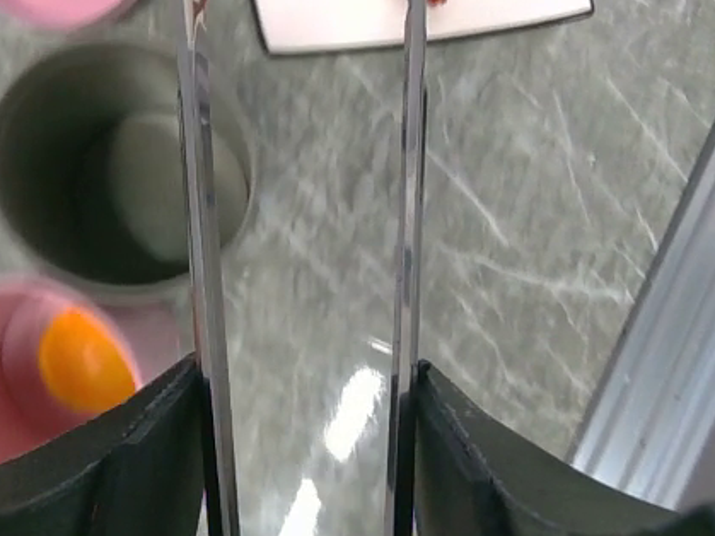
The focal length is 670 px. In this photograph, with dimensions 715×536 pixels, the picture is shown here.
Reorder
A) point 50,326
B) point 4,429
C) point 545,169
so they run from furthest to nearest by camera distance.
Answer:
point 545,169, point 50,326, point 4,429

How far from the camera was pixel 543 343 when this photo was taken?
0.462 meters

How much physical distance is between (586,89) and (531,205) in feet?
0.289

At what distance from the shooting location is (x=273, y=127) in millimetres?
424

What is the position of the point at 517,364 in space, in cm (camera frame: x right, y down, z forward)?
(11.0, 6.6, 45.9)

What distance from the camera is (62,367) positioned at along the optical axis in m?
0.394

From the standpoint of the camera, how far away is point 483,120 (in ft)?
1.474

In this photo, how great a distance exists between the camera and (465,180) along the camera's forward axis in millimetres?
448

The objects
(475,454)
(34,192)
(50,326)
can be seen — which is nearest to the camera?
(475,454)

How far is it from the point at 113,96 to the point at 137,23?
0.088 m

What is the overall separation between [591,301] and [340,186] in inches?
7.56

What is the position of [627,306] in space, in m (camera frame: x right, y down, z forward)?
(0.189, 0.027, 0.473)

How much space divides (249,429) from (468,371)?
15.1cm

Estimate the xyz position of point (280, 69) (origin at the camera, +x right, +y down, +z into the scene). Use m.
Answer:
(-0.048, -0.125, 0.423)

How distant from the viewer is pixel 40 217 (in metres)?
0.297

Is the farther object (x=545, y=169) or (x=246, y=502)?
(x=545, y=169)

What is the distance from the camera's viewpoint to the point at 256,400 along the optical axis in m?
0.427

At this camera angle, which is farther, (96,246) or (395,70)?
(395,70)

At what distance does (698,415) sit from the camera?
484 millimetres

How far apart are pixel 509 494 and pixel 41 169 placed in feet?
1.008

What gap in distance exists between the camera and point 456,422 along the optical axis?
103 mm

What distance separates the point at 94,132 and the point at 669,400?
426 millimetres

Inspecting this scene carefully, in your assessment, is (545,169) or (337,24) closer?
(337,24)
